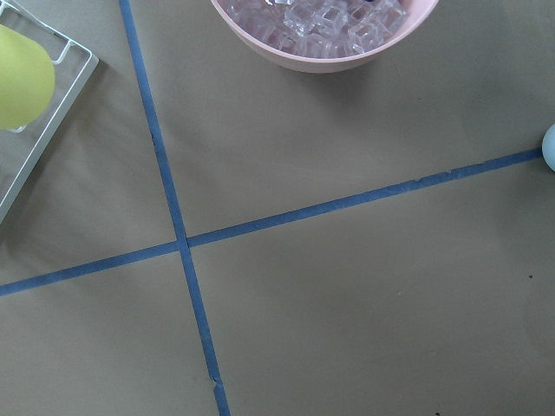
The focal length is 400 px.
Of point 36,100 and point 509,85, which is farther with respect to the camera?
point 509,85

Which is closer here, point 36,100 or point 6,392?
point 36,100

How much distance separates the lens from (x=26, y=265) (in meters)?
0.38

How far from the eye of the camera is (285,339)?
0.38 meters

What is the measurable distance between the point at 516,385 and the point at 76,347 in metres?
0.42

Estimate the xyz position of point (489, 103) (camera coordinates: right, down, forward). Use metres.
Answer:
(0.205, -0.104, 0.390)

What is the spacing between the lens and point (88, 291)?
0.38 m

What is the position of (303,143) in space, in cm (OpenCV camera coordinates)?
(2.4, -6.4, 38.8)

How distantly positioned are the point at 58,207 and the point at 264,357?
0.24 meters

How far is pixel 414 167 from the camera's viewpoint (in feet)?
1.27

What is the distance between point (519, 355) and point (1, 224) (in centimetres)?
50.9

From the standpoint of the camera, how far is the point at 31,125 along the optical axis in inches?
15.17

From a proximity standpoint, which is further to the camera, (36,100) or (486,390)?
(486,390)

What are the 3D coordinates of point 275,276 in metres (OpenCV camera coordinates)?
(-0.002, 0.062, 0.383)

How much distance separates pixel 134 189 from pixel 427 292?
0.29 m

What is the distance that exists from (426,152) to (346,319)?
177 millimetres

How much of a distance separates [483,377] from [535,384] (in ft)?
0.16

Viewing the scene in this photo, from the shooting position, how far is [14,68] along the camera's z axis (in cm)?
29.0

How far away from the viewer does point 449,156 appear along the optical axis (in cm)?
38.8

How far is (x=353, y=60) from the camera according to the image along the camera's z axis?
297mm

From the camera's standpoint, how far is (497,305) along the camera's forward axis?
38.2cm
